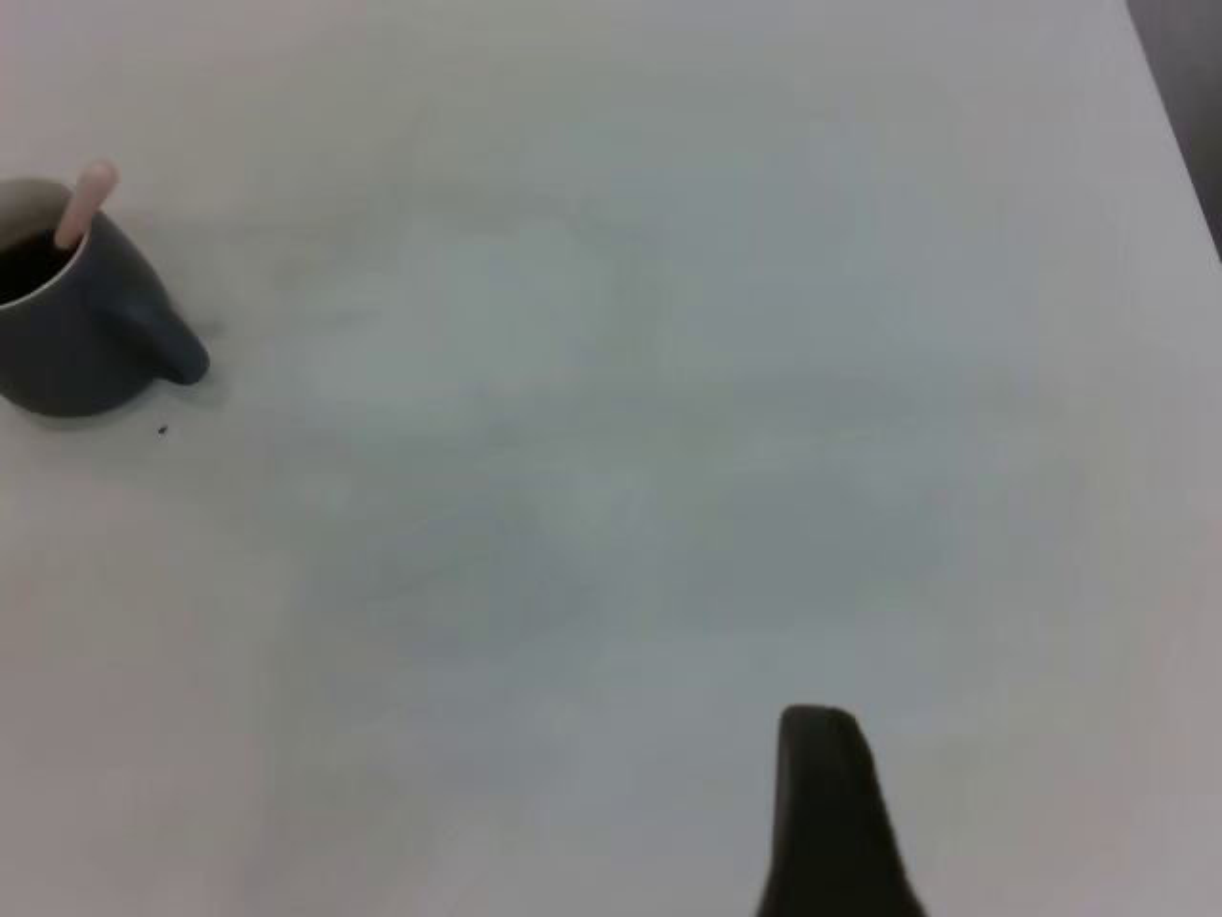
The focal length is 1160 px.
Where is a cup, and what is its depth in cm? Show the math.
Pixel: (77, 344)
Opposite edges: (70, 192), (111, 408)
Apparent span = √((111 − 70)² + (408 − 192)²) = 220 px
Physical span ≈ 10.7 cm
Distance from the camera = focal length × physical span ÷ apparent span = 1160 × 10.7 ÷ 220 = 56.4 cm
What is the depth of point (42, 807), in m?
0.477
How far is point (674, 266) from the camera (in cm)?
59.4
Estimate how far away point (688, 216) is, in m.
0.609
